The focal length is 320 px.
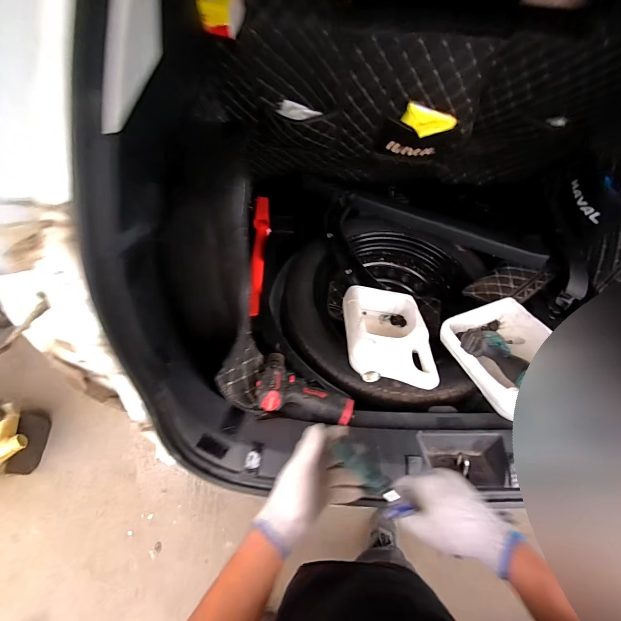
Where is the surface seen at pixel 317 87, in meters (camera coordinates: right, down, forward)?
(0.018, -0.534, 0.758)

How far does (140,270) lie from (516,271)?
39.89 inches

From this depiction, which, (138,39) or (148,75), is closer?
(138,39)

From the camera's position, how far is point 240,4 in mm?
596

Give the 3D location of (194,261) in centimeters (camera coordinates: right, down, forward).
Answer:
(-22.7, -9.5, 61.9)

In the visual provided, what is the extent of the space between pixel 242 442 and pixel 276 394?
0.371 ft

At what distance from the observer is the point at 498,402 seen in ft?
2.24

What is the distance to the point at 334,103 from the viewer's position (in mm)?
793

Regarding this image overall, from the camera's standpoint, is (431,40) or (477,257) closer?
(431,40)

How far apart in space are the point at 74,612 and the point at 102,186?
1.47 m

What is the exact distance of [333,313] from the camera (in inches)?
37.12

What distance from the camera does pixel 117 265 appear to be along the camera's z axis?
33.7cm

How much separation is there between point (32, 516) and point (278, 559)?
135.6cm

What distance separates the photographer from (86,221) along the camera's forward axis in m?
0.30

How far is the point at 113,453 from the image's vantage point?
1.26 m

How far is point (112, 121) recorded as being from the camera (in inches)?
11.60

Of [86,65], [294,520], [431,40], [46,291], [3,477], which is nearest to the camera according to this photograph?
[86,65]

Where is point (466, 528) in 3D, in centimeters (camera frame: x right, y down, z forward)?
(17.2, 24.0, 34.8)

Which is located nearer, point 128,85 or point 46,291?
point 128,85

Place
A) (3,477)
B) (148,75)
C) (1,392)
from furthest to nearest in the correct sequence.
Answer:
(1,392), (3,477), (148,75)

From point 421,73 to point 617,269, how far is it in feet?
2.45

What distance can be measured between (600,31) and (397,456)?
1.00m

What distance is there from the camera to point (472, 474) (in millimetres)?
629
